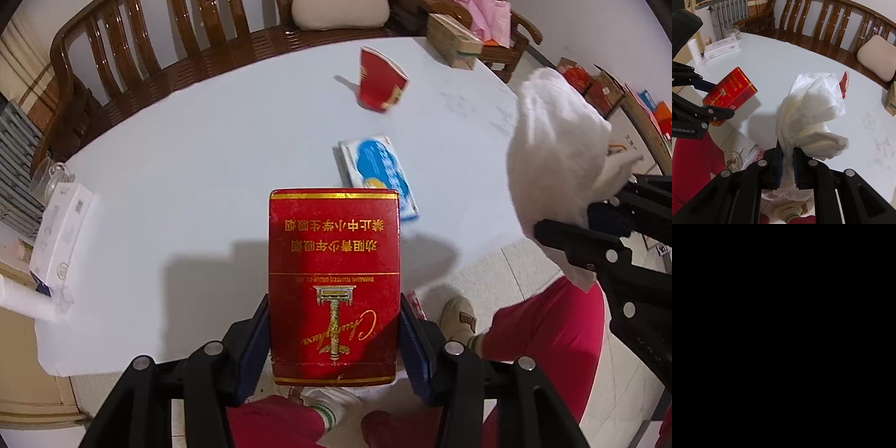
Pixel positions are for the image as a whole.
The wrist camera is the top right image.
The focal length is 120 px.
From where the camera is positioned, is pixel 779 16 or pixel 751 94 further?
pixel 779 16

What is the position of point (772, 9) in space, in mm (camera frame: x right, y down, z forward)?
(-154, -1286, 1083)

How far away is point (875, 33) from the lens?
747 mm

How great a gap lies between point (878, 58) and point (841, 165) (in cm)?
106.5

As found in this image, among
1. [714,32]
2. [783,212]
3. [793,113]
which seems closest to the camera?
[793,113]

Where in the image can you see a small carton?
(894, 99)

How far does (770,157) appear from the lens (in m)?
0.086

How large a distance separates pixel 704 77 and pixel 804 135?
1.647ft

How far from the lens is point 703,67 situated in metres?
0.447

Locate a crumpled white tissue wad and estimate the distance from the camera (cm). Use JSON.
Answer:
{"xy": [810, 110], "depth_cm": 9.2}

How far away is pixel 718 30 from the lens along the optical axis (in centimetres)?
90.8

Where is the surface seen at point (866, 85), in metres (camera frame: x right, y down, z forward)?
(0.348, -0.114, 0.411)

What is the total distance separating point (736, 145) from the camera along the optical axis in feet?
2.557

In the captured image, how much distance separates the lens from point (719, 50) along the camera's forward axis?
0.472m

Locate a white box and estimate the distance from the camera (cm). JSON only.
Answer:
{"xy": [721, 47], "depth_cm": 46.9}

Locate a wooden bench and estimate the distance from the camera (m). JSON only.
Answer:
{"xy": [826, 25], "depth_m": 0.984}

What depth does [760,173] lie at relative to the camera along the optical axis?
0.069 metres

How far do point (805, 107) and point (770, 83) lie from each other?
1.030 feet

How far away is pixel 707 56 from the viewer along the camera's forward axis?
454mm

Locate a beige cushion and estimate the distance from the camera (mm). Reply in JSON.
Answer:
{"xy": [877, 57], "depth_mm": 746}

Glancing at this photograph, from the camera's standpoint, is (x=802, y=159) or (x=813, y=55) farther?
(x=813, y=55)

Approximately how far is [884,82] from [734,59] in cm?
120.1

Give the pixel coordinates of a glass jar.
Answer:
(733,32)
